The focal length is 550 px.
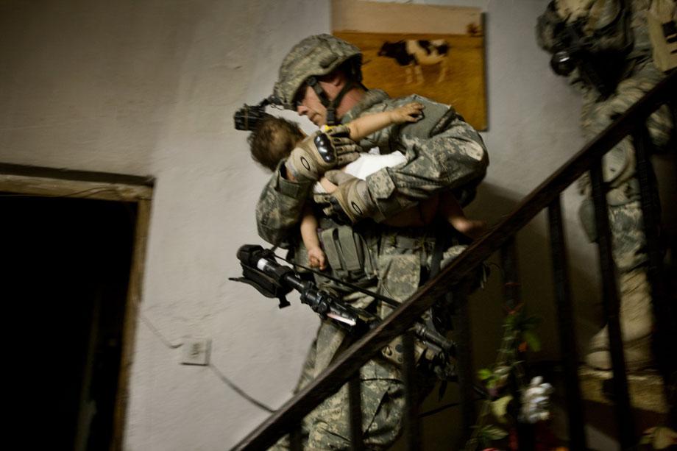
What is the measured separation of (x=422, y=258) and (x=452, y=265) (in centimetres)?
38

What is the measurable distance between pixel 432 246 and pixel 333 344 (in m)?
0.44

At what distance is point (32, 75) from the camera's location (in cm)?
230

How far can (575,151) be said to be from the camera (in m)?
2.62

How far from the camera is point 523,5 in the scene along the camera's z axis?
2.73 meters

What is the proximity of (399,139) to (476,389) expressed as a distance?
82 centimetres

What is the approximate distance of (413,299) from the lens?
132 cm

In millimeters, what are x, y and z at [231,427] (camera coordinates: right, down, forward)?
(-424, 799, 2189)

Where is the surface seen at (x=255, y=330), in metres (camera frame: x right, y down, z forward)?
(-0.34, 0.44, 2.29)

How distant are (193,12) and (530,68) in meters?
1.61

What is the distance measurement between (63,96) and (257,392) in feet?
4.82

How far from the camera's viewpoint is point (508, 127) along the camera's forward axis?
2600 millimetres

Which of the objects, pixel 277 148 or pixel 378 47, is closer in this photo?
pixel 277 148

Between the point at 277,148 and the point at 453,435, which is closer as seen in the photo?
the point at 277,148

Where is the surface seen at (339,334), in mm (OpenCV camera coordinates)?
(3, 343, 1742)

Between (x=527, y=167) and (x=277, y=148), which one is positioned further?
(x=527, y=167)

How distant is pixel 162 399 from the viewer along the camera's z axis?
85.1 inches

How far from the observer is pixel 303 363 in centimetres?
226

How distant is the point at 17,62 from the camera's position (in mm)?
2295

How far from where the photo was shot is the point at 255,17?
255 centimetres

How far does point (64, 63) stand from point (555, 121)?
7.31ft
